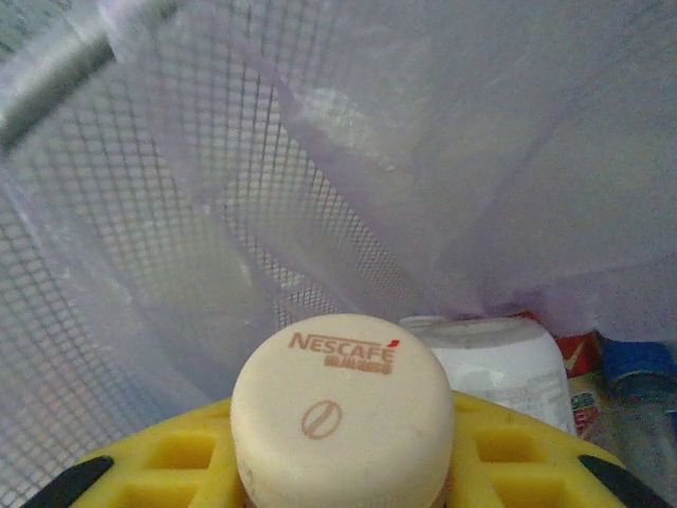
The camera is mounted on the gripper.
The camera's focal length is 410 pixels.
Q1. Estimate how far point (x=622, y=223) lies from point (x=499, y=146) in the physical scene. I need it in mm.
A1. 42

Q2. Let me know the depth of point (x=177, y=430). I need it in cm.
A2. 6.9

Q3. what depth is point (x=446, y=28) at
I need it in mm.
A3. 75

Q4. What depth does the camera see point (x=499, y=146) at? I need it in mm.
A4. 97

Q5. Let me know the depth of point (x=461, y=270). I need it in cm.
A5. 15.5

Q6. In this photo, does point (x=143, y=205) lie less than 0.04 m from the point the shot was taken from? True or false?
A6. False

